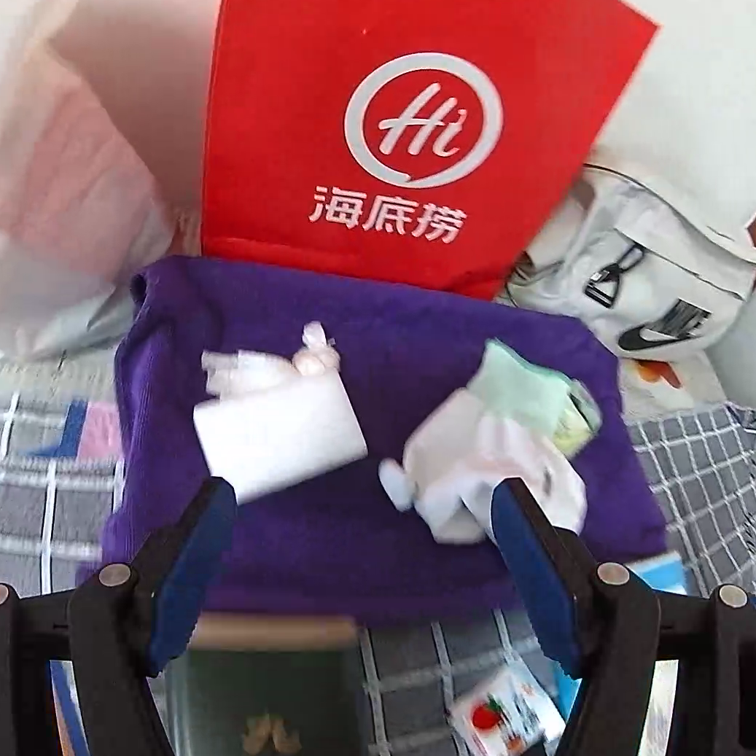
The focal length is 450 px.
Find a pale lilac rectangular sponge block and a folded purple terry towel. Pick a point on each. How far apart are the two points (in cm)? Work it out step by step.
Pale lilac rectangular sponge block: pixel (282, 442), depth ≈ 21.6 cm
Folded purple terry towel: pixel (373, 541), depth ≈ 23.4 cm
Gap in the image plane ≈ 7.4 cm
Depth gap = 23.4 - 21.6 = 1.8 cm
Total distance = sqrt(gap in the image plane^2 + depth gap^2) = sqrt(7.4^2 + 1.8^2) = 7.6 cm
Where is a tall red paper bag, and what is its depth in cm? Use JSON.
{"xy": [417, 103], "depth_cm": 19.9}
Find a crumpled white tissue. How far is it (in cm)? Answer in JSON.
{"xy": [256, 369], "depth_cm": 25.2}
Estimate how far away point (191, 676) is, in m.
0.129
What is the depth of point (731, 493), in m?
0.360
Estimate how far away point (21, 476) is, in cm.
19.2
